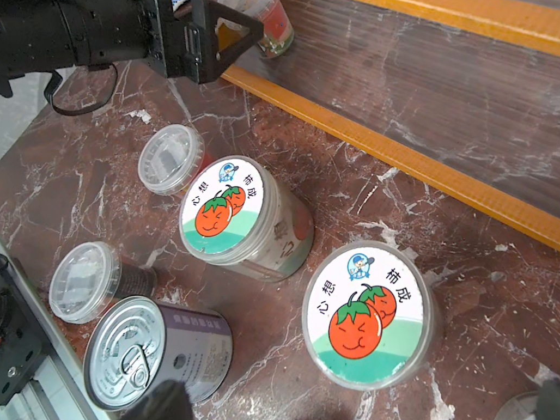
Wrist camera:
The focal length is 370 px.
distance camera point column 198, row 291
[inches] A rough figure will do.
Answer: approx. 16 in
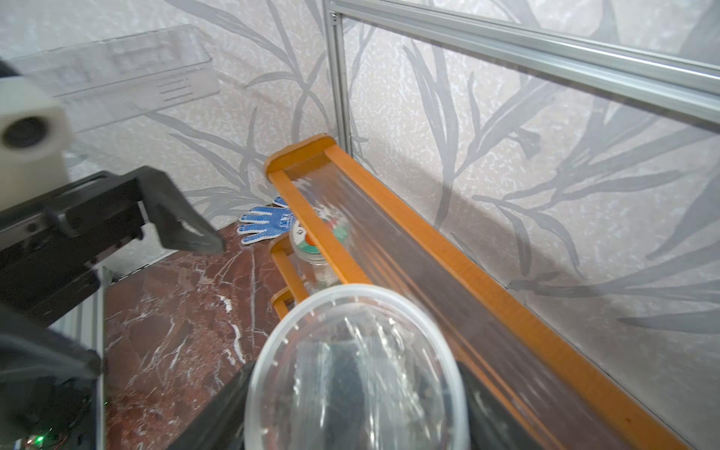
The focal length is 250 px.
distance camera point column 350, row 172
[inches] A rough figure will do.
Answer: approx. 13 in
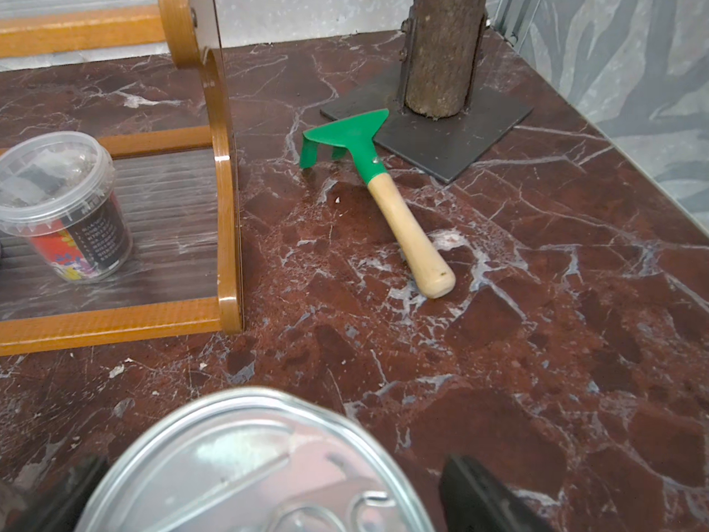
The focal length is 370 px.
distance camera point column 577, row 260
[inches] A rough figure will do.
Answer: approx. 12 in
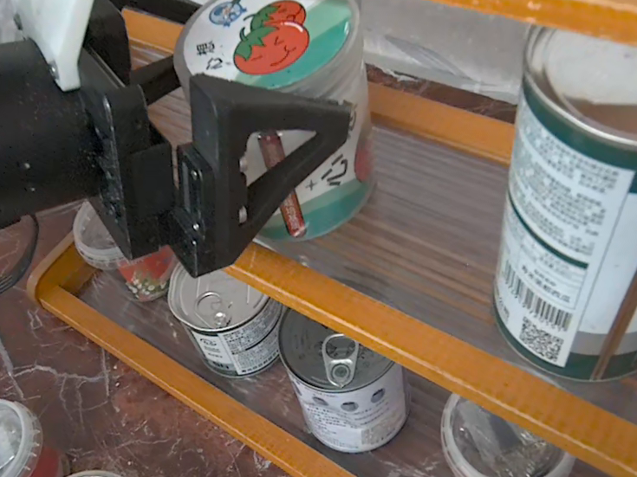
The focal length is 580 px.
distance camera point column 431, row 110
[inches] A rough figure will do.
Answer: approx. 14 in
